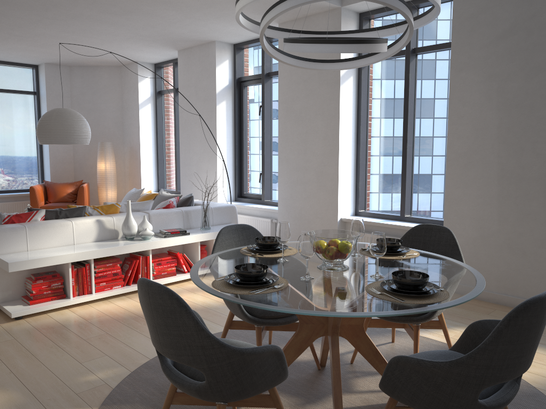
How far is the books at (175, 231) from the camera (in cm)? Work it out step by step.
Endpoints: (159, 233), (186, 231)
Real size ≈ 29.1 cm
Size in pixels = √((186 − 159)² + (233 − 231)²) = 27 px
Focal length ≈ 470 px
Distance from the camera = focal length × real size ÷ size in pixels = 470 × 29.1 ÷ 27 = 506.6 cm
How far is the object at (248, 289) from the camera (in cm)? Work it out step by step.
Endpoints: (212, 287), (287, 285)
Real size ≈ 35.3 cm
Size in pixels = √((287 − 212)² + (287 − 285)²) = 75 px
Distance from the camera = focal length × real size ÷ size in pixels = 470 × 35.3 ÷ 75 = 221.2 cm
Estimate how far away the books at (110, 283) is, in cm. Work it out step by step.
Endpoints: (95, 285), (123, 280)
Real size ≈ 27.5 cm
Size in pixels = √((123 − 95)² + (285 − 280)²) = 28 px
Distance from the camera = focal length × real size ÷ size in pixels = 470 × 27.5 ÷ 28 = 461.6 cm
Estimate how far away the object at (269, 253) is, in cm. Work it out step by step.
Endpoints: (240, 251), (297, 252)
Real size ≈ 35.7 cm
Size in pixels = √((297 − 240)² + (252 − 251)²) = 57 px
Distance from the camera = focal length × real size ÷ size in pixels = 470 × 35.7 ÷ 57 = 294.4 cm
